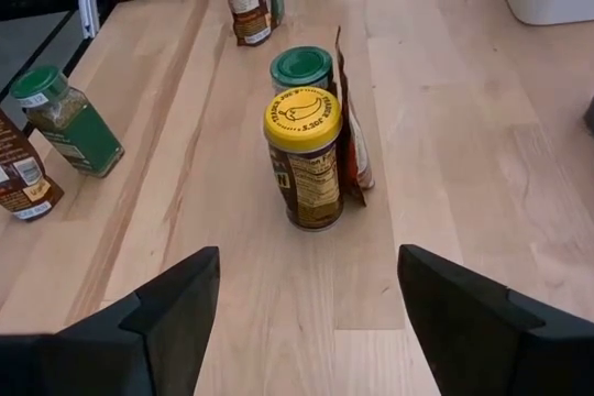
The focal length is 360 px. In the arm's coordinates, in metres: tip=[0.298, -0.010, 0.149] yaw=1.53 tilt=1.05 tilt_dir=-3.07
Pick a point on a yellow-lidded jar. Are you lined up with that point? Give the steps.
Yellow-lidded jar: at (304, 154)
Spot straight below the gripper: (336, 376)
Gap right in the picture ~ -0.003 m
Gap up in the picture ~ 0.104 m
Picture right, in the arm's axes = (cos(yaw), sin(yaw)) = (cos(1.53), sin(1.53)) = (0.041, 0.999)
Picture up, in the arm's axes = (-sin(yaw), cos(yaw)) = (-0.999, 0.041)
Move = gap right * picture right + gap up * picture up = -0.003 * (0.041, 0.999) + 0.104 * (-0.999, 0.041) = (-0.104, 0.001) m
Target = tip + move = (0.298, -0.010) + (-0.104, 0.001) = (0.194, -0.009) m
Distance to move = sqrt((-0.104)**2 + 0.001**2) = 0.104 m
Lined up (within 0.02 m)? 0.104 >= 0.02, so no
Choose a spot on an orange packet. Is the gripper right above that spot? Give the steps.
Orange packet: at (353, 131)
Spot straight below the gripper: (336, 376)
Gap right in the picture ~ 0.029 m
Gap up in the picture ~ 0.125 m
Picture right, in the arm's axes = (cos(yaw), sin(yaw)) = (cos(1.53), sin(1.53)) = (0.041, 0.999)
Picture up, in the arm's axes = (-sin(yaw), cos(yaw)) = (-0.999, 0.041)
Move = gap right * picture right + gap up * picture up = 0.029 * (0.041, 0.999) + 0.125 * (-0.999, 0.041) = (-0.124, 0.034) m
Target = tip + move = (0.298, -0.010) + (-0.124, 0.034) = (0.174, 0.024) m
Distance to move = sqrt((-0.124)**2 + 0.034**2) = 0.129 m
Lined up (within 0.02 m)? 0.129 >= 0.02, so no
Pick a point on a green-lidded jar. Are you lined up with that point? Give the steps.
Green-lidded jar: at (299, 67)
Spot straight below the gripper: (336, 376)
Gap right in the picture ~ -0.001 m
Gap up in the picture ~ 0.173 m
Picture right, in the arm's axes = (cos(yaw), sin(yaw)) = (cos(1.53), sin(1.53)) = (0.041, 0.999)
Picture up, in the arm's axes = (-sin(yaw), cos(yaw)) = (-0.999, 0.041)
Move = gap right * picture right + gap up * picture up = -0.001 * (0.041, 0.999) + 0.173 * (-0.999, 0.041) = (-0.173, 0.006) m
Target = tip + move = (0.298, -0.010) + (-0.173, 0.006) = (0.125, -0.004) m
Distance to move = sqrt((-0.173)**2 + 0.006**2) = 0.173 m
Lined up (within 0.02 m)? 0.173 >= 0.02, so no
